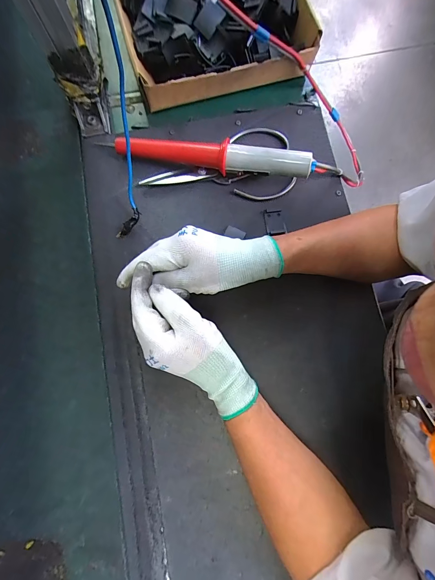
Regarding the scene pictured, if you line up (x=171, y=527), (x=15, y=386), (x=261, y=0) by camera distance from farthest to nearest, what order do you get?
(x=261, y=0)
(x=15, y=386)
(x=171, y=527)

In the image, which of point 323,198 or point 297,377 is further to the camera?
point 323,198

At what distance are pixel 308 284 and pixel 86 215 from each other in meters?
0.30

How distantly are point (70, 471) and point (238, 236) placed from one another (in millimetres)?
340

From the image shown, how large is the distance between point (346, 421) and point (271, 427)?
0.351 ft

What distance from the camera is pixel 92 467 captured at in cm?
33.0

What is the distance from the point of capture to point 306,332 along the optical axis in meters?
0.36

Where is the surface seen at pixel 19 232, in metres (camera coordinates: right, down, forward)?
(-0.264, -0.077, 0.391)

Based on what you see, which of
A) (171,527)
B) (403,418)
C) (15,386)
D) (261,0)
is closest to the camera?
(403,418)

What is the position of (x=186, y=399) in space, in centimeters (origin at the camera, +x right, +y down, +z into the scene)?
(-3.7, 12.9, 34.4)

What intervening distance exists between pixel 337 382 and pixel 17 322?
0.40m

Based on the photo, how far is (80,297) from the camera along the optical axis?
1.207 ft

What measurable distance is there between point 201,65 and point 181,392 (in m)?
0.42

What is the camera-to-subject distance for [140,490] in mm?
323

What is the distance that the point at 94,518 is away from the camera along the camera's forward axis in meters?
0.32

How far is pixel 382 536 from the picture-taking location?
253 mm

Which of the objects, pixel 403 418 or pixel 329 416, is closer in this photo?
pixel 403 418

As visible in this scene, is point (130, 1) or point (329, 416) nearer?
point (329, 416)

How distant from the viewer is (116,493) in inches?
12.69

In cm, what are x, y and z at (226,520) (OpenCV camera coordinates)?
(1.0, 25.3, 32.0)

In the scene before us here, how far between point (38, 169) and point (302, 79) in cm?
40.0

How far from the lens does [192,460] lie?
1.093 feet

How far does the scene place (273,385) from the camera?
0.35m
